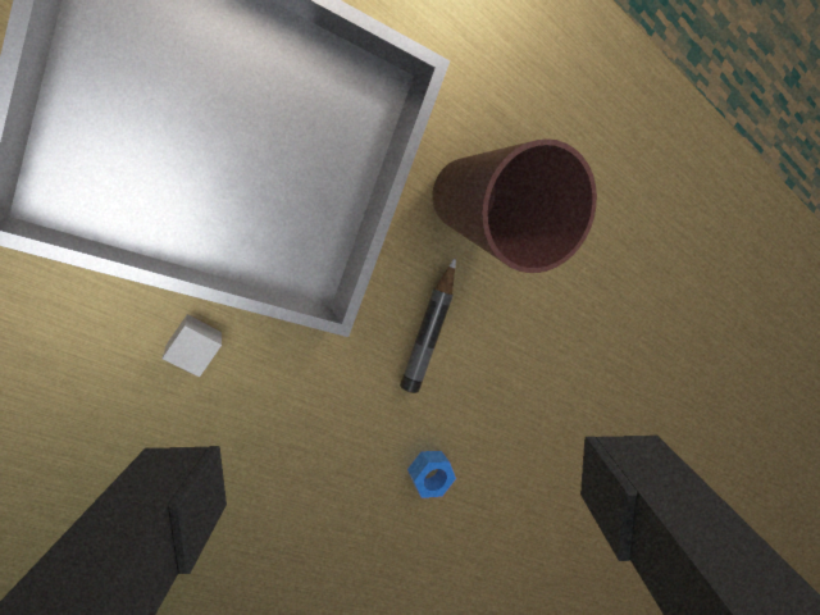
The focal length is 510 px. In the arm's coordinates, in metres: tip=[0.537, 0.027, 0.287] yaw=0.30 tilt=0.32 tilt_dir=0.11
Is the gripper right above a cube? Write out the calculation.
Cube: pixel (192, 345)
Where the gripper would land: (281, 257)
Gap right in the image ≈ -0.059 m
Gap up in the image ≈ -0.045 m
Image right, in the arm's axes = (cos(yaw), sin(yaw)) = (cos(0.30), sin(0.30)) = (0.955, 0.296)
Image up, in the arm's axes = (-sin(yaw), cos(yaw)) = (-0.296, 0.955)
Move = gap right × image right + gap up × image up = -0.059 × (0.955, 0.296) + (-0.045) × (-0.296, 0.955) = (-0.043, -0.060) m
Target = tip + move = (0.537, 0.027) + (-0.043, -0.060) = (0.494, -0.033) m
Length of the move = √((-0.043)² + (-0.060)²) = 0.074 m
Lined up (within 0.02 m)? 0.074 ≥ 0.02, so no
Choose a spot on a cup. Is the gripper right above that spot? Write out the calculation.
Cup: pixel (522, 203)
Where the gripper would land: (281, 257)
Gap right in the image ≈ 0.158 m
Gap up in the image ≈ 0.031 m
Image right, in the arm's axes = (cos(yaw), sin(yaw)) = (cos(0.30), sin(0.30)) = (0.955, 0.296)
Image up, in the arm's axes = (-sin(yaw), cos(yaw)) = (-0.296, 0.955)
Move = gap right × image right + gap up × image up = 0.158 × (0.955, 0.296) + 0.031 × (-0.296, 0.955) = (0.142, 0.076) m
Target = tip + move = (0.537, 0.027) + (0.142, 0.076) = (0.679, 0.103) m
Length of the move = √(0.142² + 0.076²) = 0.161 m
Lined up (within 0.02 m)? 0.161 ≥ 0.02, so no
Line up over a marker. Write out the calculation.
Marker: pixel (428, 332)
Where the gripper would land: (281, 257)
Gap right in the image ≈ 0.098 m
Gap up in the image ≈ -0.062 m
Image right, in the arm's axes = (cos(yaw), sin(yaw)) = (cos(0.30), sin(0.30)) = (0.955, 0.296)
Image up, in the arm's axes = (-sin(yaw), cos(yaw)) = (-0.296, 0.955)
Move = gap right × image right + gap up × image up = 0.098 × (0.955, 0.296) + (-0.062) × (-0.296, 0.955) = (0.112, -0.030) m
Target = tip + move = (0.537, 0.027) + (0.112, -0.030) = (0.649, -0.003) m
Length of the move = √(0.112² + (-0.030)²) = 0.116 m
Lined up before the move (within 0.02 m)? 0.116 ≥ 0.02, so no
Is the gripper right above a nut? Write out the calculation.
Nut: pixel (437, 479)
Where the gripper would land: (281, 257)
Gap right in the image ≈ 0.109 m
Gap up in the image ≈ -0.197 m
Image right, in the arm's axes = (cos(yaw), sin(yaw)) = (cos(0.30), sin(0.30)) = (0.955, 0.296)
Image up, in the arm's axes = (-sin(yaw), cos(yaw)) = (-0.296, 0.955)
Move = gap right × image right + gap up × image up = 0.109 × (0.955, 0.296) + (-0.197) × (-0.296, 0.955) = (0.162, -0.156) m
Target = tip + move = (0.537, 0.027) + (0.162, -0.156) = (0.699, -0.129) m
Length of the move = √(0.162² + (-0.156)²) = 0.225 m
Lined up (within 0.02 m)? 0.225 ≥ 0.02, so no
